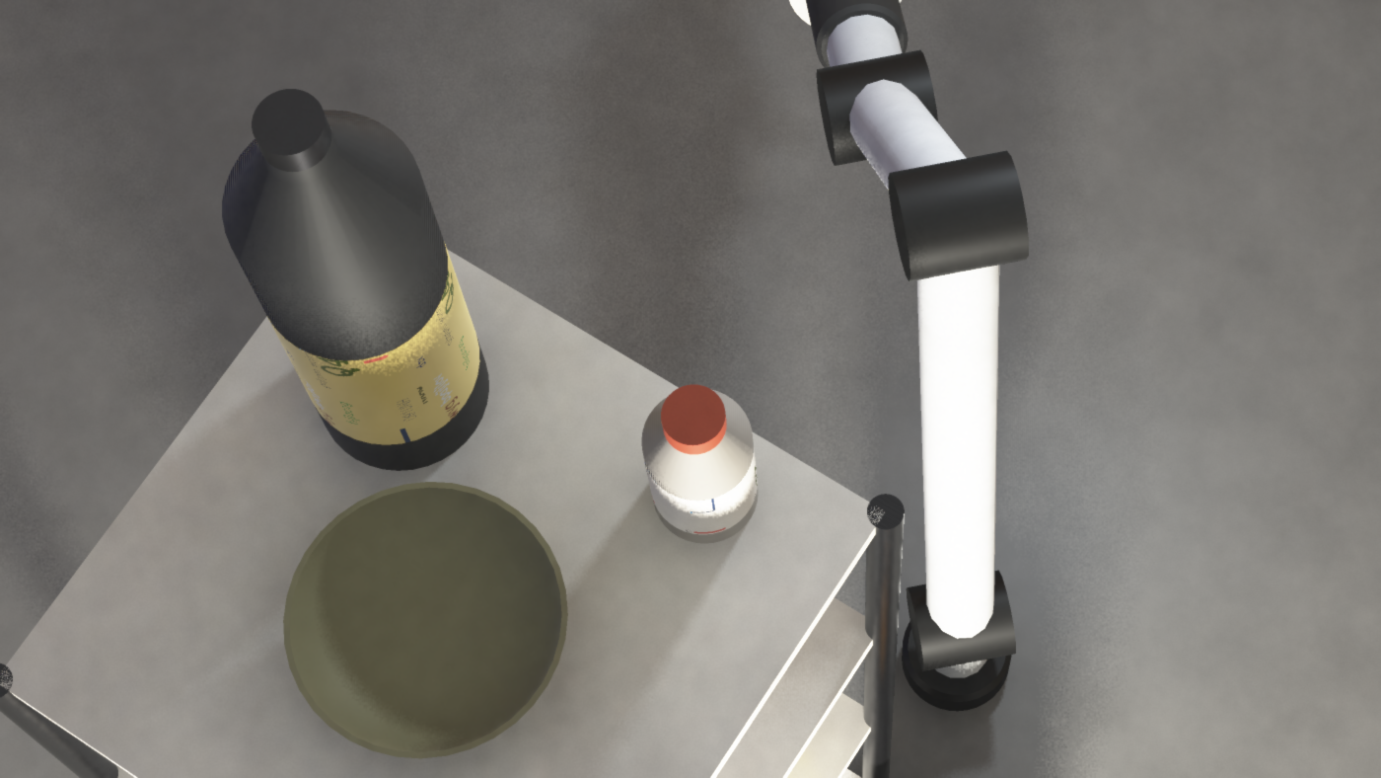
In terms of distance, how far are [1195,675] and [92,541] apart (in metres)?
0.823

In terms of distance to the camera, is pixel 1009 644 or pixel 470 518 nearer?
pixel 470 518

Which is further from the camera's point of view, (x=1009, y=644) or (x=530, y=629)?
(x=1009, y=644)

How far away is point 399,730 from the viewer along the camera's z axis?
1341mm

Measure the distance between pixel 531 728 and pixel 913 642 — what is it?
0.678 meters

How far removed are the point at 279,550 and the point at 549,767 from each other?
17.8cm

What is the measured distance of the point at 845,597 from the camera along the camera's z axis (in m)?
2.038

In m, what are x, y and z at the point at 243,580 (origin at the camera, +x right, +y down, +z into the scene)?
(-0.224, 0.095, 1.387)

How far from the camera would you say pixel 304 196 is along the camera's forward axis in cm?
115.0

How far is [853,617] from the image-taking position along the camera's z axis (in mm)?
1582

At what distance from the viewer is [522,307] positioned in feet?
4.694

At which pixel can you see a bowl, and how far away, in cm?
[425, 620], 137.1 cm

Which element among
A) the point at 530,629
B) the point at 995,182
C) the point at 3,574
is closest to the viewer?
the point at 530,629

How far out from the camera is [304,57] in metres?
2.218

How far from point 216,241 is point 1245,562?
824 mm

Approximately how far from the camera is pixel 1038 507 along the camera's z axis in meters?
2.054

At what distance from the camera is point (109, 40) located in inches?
87.93

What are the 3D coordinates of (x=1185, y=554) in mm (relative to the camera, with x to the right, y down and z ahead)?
(363, 121, 2035)
